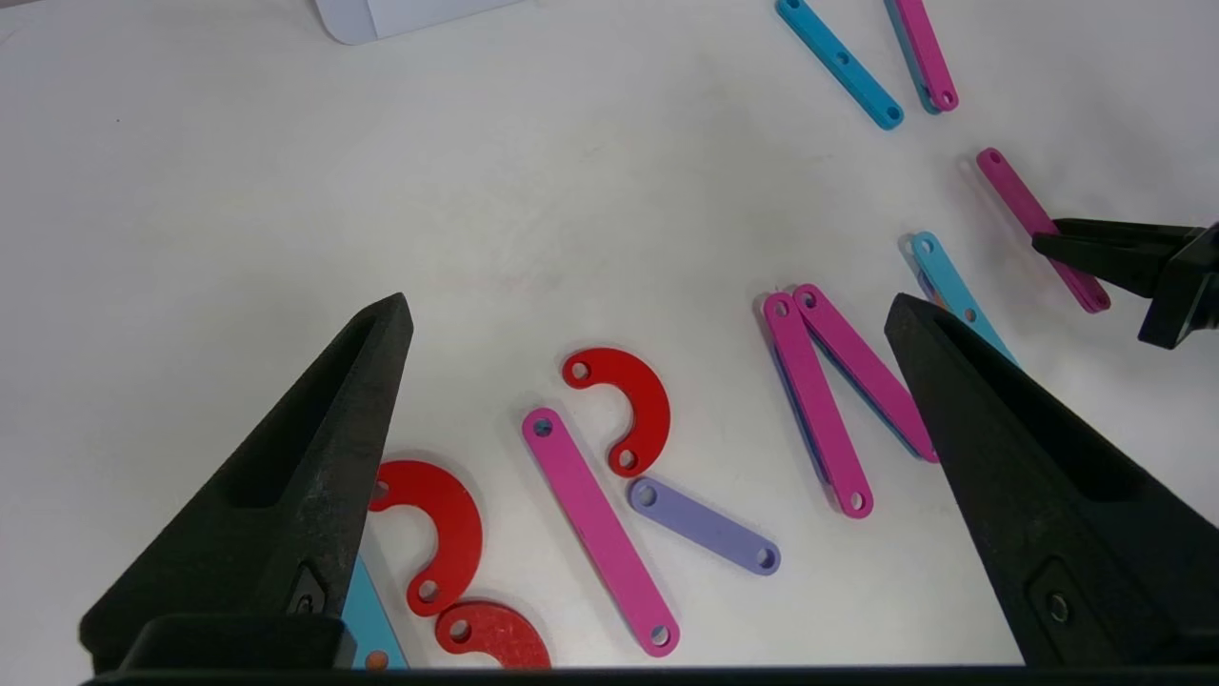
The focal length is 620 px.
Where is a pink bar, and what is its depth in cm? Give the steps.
Location: (629, 582)
Edges: (532, 412), (668, 653)
Size in pixels = sqrt((668 - 532)^2 + (653 - 412)^2) = 277 px
Actual size: about 13.0 cm
Distance = focal length * actual size / size in pixels = 620 * 13.0 / 277 = 29.1 cm
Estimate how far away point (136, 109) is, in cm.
30.1
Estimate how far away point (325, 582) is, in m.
0.081
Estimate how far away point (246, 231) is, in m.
0.298
